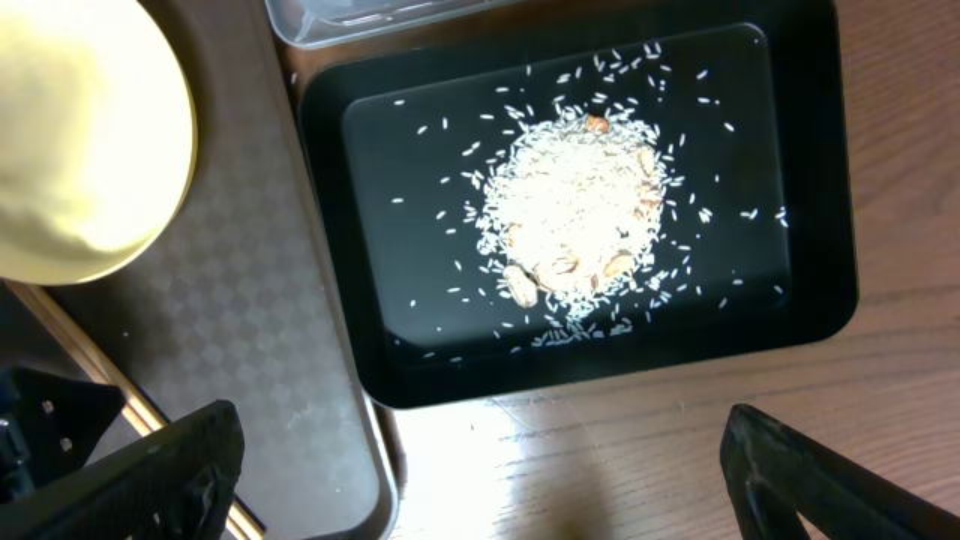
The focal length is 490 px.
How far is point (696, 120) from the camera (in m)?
0.279
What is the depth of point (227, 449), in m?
0.091
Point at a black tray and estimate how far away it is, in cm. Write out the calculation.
Pixel: (765, 45)
Endpoints: (330, 240), (845, 153)
Size in the image = sqrt((845 - 330)^2 + (240 - 153)^2) = 522 px
Physical size: about 27.8 cm
Depth = focal length * physical size / size in the image = 490 * 27.8 / 522 = 26.1 cm
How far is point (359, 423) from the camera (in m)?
0.312
